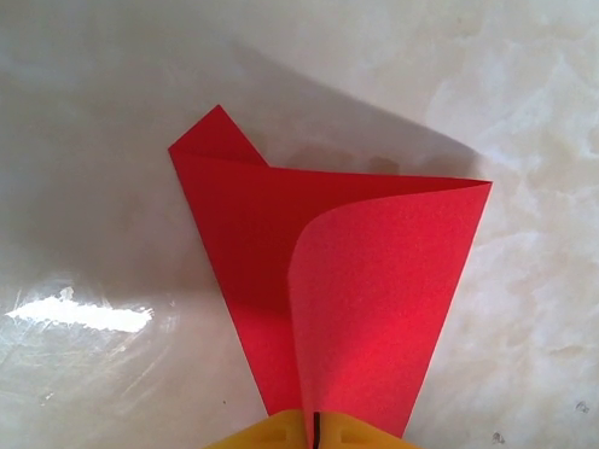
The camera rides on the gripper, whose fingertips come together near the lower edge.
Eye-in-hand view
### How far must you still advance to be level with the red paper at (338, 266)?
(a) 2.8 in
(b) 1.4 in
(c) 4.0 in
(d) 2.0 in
b

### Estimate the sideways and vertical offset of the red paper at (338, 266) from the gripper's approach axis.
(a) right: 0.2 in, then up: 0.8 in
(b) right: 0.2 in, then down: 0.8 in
a

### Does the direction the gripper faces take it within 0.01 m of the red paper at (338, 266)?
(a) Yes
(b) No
b

